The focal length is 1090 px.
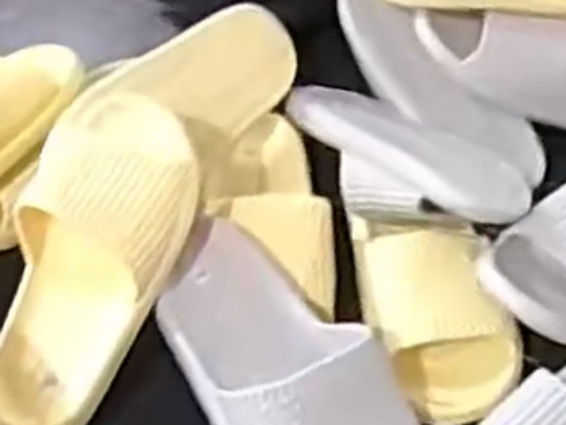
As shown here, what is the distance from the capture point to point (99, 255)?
0.725 metres

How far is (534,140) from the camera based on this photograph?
926 mm

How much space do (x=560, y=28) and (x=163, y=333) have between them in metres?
0.423

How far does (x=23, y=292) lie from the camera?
728 millimetres

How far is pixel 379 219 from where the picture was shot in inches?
34.10

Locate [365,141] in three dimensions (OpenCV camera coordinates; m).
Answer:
(0.063, -0.054, 0.857)

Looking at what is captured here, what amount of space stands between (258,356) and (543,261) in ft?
0.716

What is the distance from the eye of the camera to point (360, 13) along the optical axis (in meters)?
0.961

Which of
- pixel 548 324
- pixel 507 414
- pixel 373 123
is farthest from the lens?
pixel 373 123

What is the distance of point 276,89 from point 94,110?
185 mm

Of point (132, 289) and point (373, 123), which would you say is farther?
point (373, 123)

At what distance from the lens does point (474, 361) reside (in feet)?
2.581

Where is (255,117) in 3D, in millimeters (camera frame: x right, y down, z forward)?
(-23, -77, 894)

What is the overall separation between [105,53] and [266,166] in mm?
195

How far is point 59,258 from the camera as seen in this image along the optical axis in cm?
72.4

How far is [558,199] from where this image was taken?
31.96 inches

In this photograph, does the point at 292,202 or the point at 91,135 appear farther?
the point at 292,202

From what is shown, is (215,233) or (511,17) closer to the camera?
(215,233)

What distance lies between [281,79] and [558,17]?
22.7 cm

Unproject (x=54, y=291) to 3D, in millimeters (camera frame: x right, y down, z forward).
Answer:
(-154, 53, 722)

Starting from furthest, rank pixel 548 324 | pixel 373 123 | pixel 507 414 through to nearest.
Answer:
pixel 373 123 > pixel 548 324 > pixel 507 414

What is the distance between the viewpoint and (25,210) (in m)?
0.716

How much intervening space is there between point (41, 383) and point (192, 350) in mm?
103
